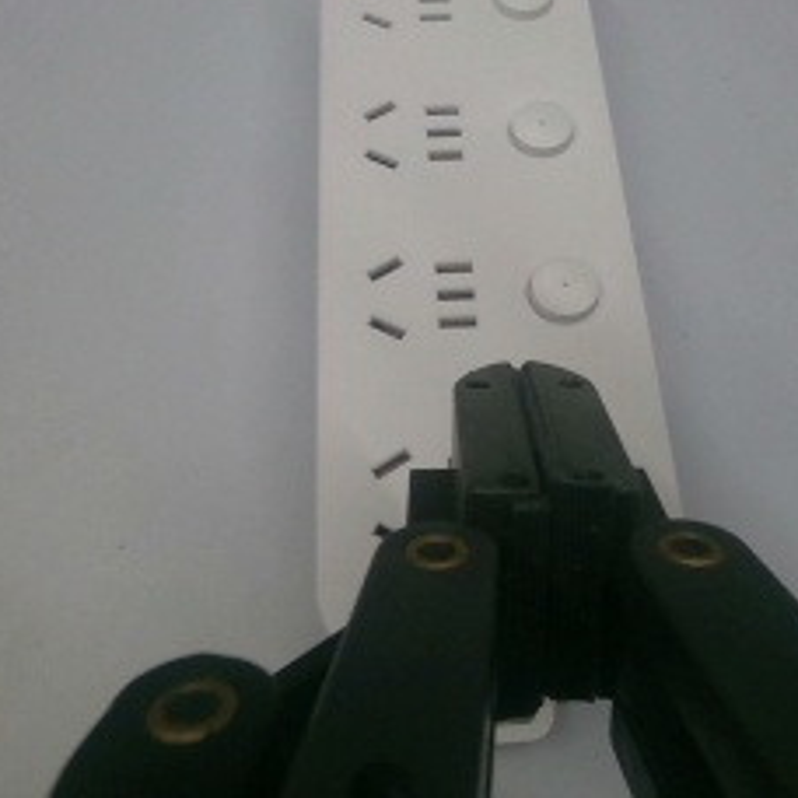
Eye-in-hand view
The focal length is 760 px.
The width across the round white button seen at (565, 288) works out to 1.4 cm.
The z-distance from the camera to the power strip seen at (477, 239) is 15.9 cm.
